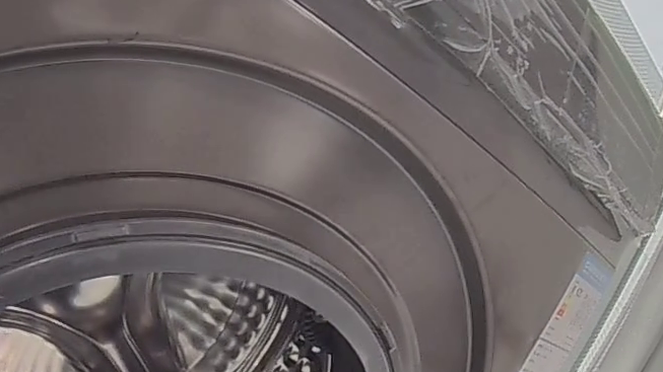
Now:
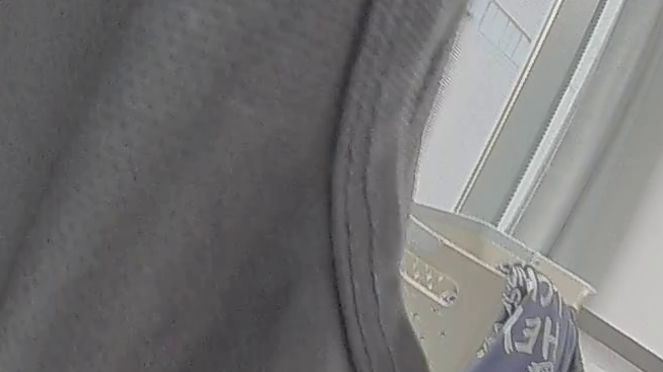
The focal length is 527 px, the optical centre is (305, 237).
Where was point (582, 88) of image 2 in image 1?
[633, 294]
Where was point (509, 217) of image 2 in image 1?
out of view
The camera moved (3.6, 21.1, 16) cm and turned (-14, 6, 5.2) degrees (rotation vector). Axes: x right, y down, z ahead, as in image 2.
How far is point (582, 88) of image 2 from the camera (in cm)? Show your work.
In image 1: (633, 294)
Lens distortion: too large to triangulate
Depth ≈ 182.5 cm
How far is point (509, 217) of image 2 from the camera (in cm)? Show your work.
In image 1: out of view, so can't triangulate
Depth ≈ 195.3 cm
